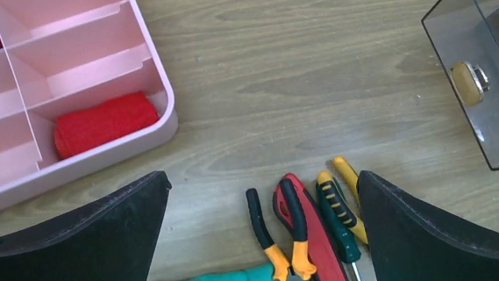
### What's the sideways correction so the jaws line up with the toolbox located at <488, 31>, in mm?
right 172 millimetres

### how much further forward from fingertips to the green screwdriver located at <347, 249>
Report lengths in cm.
about 5 centimetres

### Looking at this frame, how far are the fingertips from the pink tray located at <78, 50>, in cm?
about 29 centimetres

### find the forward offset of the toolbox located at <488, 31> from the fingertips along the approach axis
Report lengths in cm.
about 15 centimetres

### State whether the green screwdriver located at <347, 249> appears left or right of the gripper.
right

